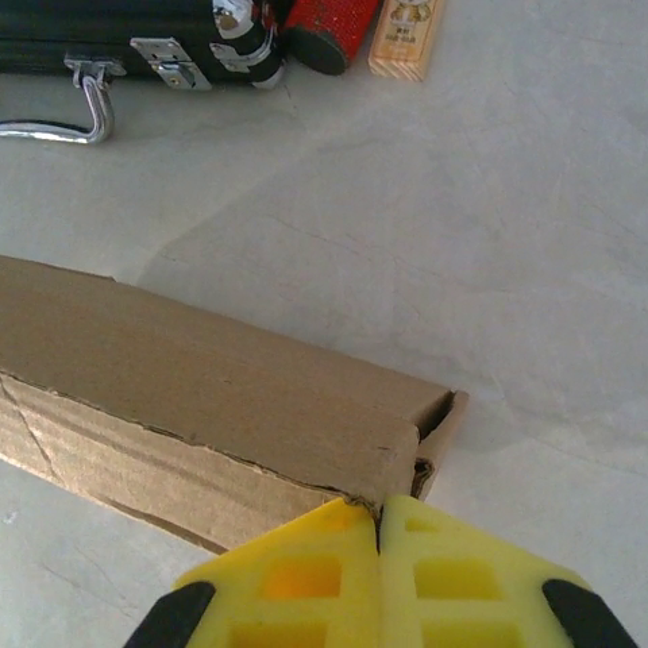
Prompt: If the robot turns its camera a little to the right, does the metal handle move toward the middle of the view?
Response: No

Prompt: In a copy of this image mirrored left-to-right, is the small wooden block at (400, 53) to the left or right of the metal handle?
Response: Left

